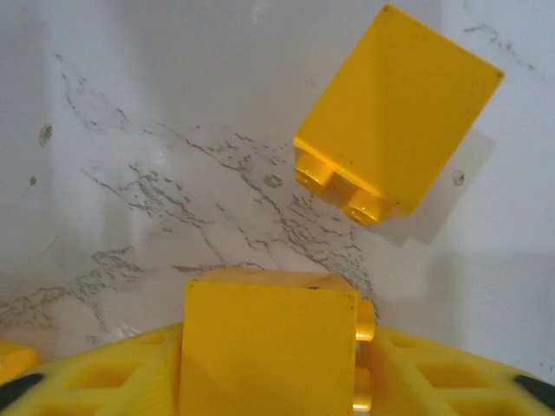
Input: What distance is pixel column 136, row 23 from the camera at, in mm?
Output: Depth: 115 millimeters.
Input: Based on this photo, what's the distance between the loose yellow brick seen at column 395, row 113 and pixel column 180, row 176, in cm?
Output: Around 6.8 centimeters, point to point.
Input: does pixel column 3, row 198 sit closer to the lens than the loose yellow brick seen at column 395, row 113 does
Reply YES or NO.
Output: NO.
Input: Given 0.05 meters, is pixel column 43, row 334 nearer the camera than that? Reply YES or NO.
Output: NO.
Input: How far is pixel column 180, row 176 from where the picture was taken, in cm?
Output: It's roughly 11.0 centimeters from the lens.
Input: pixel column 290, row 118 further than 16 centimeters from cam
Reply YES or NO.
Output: NO.
